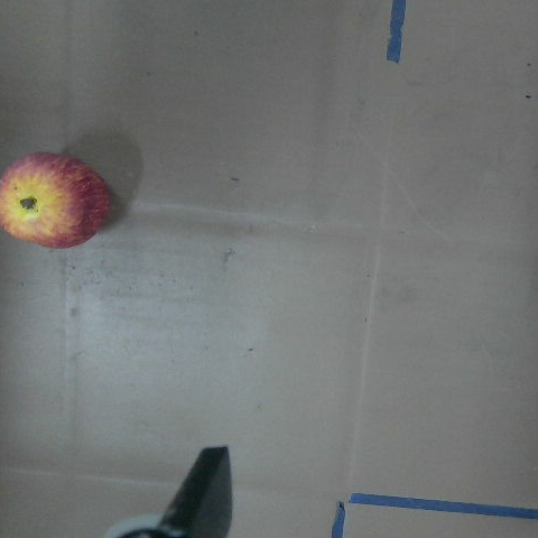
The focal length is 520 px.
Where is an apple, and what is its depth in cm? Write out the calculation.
Pixel: (52, 201)
Edge pixels: (39, 243), (66, 155)
Apparent size = √((66 - 39)² + (243 - 155)²) = 92 px
Physical size ≈ 6.6 cm
Distance from the camera = focal length · physical size / apparent size = 520 · 6.6 / 92 = 37.3 cm
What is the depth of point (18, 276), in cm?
42.9
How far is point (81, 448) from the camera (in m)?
0.45
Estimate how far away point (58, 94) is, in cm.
40.6
